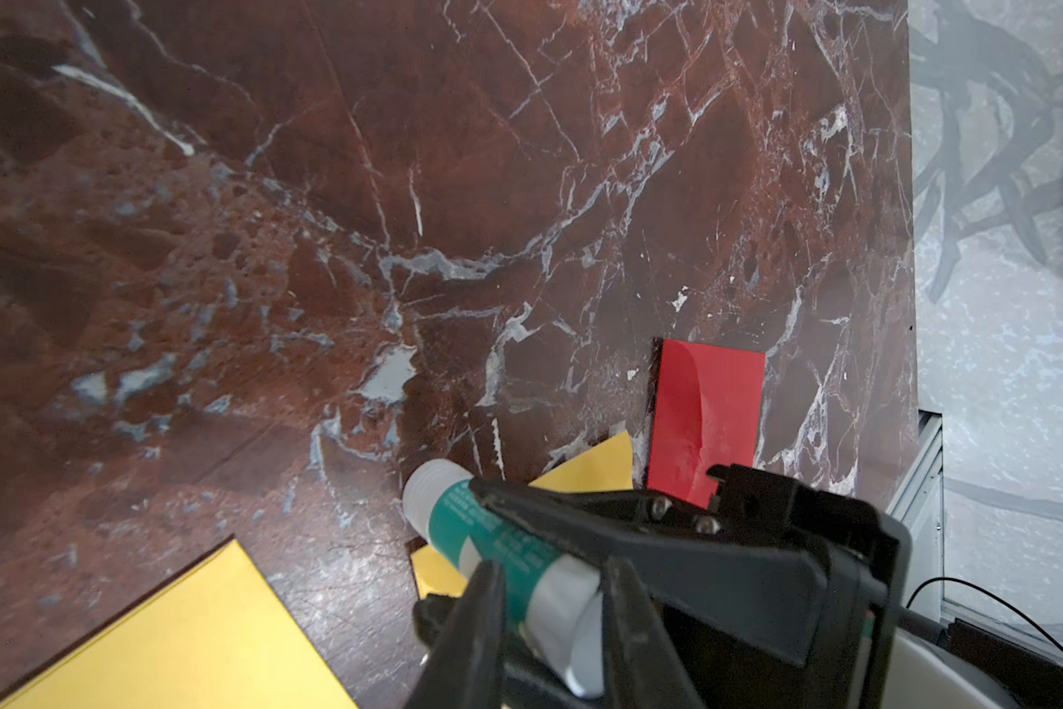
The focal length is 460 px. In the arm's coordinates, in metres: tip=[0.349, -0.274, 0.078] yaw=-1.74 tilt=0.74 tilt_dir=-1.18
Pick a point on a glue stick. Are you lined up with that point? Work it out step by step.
Glue stick: at (467, 528)
Where the gripper would land, going straight down: (526, 560)
Error right in the picture ≈ 0.000 m
Error up in the picture ≈ -0.005 m, ignoring height (the point only appears above the landing spot because of the viewpoint)
Picture right, in the arm's axes = (cos(yaw), sin(yaw)) = (cos(-1.74), sin(-1.74)) = (-0.168, -0.986)
Picture up, in the arm's axes = (-sin(yaw), cos(yaw)) = (0.986, -0.168)
Move = error right × picture right + error up × picture up = 0.000 × (-0.168, -0.986) + (-0.005) × (0.986, -0.168) = (-0.005, 0.001) m
Target = tip + move = (0.349, -0.274) + (-0.005, 0.001) = (0.344, -0.273) m
Distance to move = √((-0.005)² + 0.001²) = 0.005 m
Lined up (within 0.02 m)? 0.005 < 0.02, so yes
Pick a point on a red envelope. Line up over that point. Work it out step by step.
Red envelope: at (708, 406)
Where the gripper would land, going straight down: (526, 560)
Error right in the picture ≈ 0.173 m
Error up in the picture ≈ -0.011 m, ignoring height (the point only appears above the landing spot because of the viewpoint)
Picture right, in the arm's axes = (cos(yaw), sin(yaw)) = (cos(-1.74), sin(-1.74)) = (-0.168, -0.986)
Picture up, in the arm's axes = (-sin(yaw), cos(yaw)) = (0.986, -0.168)
Move = error right × picture right + error up × picture up = 0.173 × (-0.168, -0.986) + (-0.011) × (0.986, -0.168) = (-0.040, -0.169) m
Target = tip + move = (0.349, -0.274) + (-0.040, -0.169) = (0.309, -0.443) m
Distance to move = √((-0.040)² + (-0.169)²) = 0.174 m
Lined up already (within 0.02 m)? 0.174 ≥ 0.02, so no
